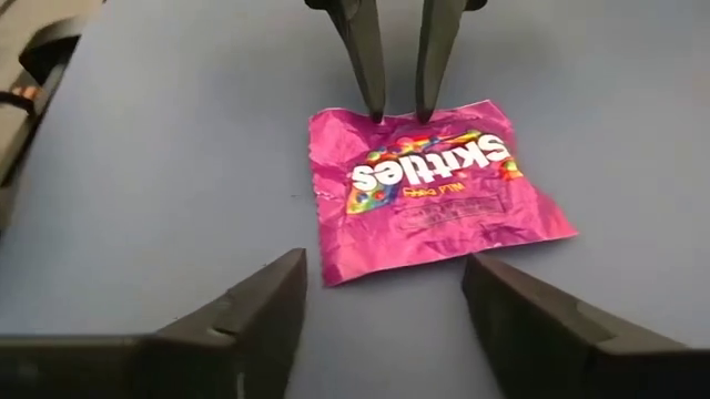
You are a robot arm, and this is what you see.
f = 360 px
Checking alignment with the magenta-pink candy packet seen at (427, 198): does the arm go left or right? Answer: In the photo, the magenta-pink candy packet seen at (427, 198) is found to the right of the gripper.
